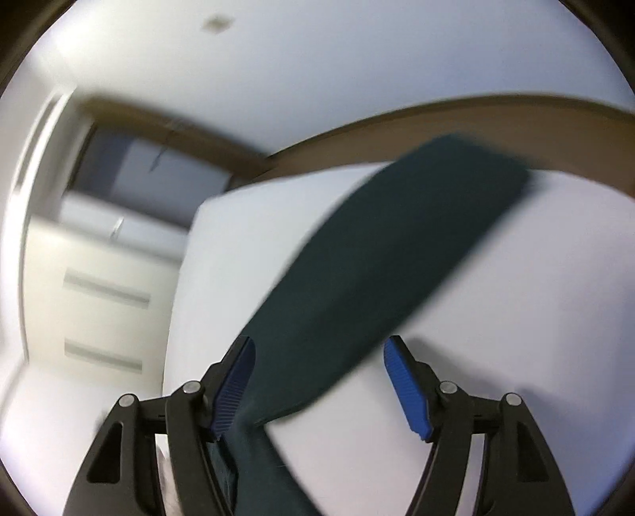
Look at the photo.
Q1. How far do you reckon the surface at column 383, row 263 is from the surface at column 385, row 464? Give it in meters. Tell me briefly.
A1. Roughly 0.146 m.

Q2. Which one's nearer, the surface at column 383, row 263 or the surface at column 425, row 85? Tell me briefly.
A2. The surface at column 383, row 263.

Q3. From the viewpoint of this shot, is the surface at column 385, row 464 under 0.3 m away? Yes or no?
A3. yes

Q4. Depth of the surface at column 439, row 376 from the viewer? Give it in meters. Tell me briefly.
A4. Approximately 0.123 m.

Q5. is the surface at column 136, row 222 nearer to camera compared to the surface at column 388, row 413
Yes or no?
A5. no

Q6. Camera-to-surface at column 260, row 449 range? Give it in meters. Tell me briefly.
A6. It's roughly 0.239 m from the lens.

